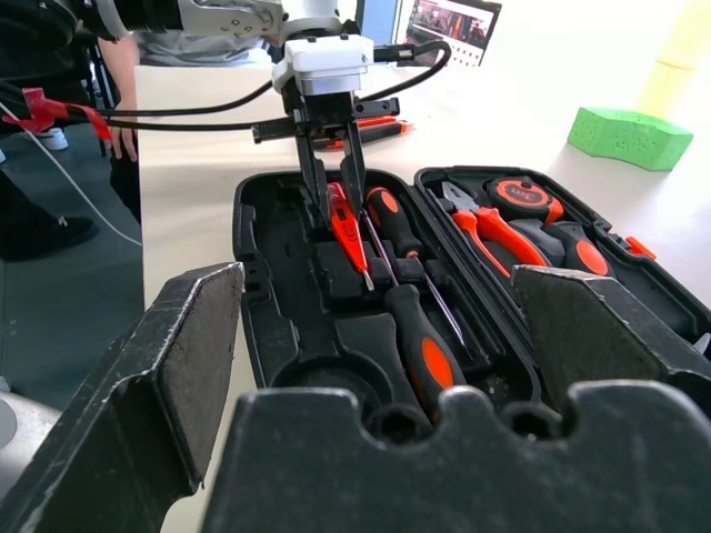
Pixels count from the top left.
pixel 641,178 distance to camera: 0.506 m
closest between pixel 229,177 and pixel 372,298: Pixel 372,298
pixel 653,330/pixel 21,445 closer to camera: Pixel 653,330
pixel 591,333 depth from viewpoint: 0.071 m
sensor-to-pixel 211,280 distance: 0.079 m
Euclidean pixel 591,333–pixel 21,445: 0.422 m
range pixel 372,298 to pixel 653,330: 0.213 m
